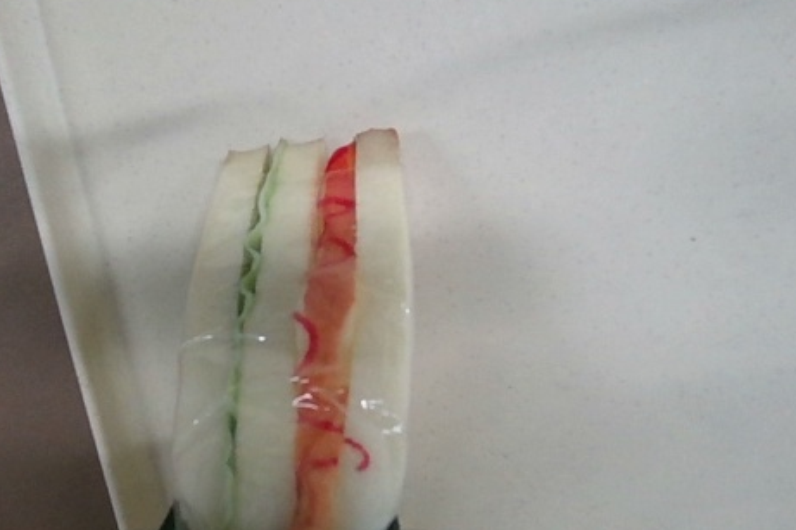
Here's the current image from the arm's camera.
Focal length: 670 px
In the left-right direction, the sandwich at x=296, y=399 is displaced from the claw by 0.3 cm right.
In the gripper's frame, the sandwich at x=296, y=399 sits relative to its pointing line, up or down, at 3.7 cm up.
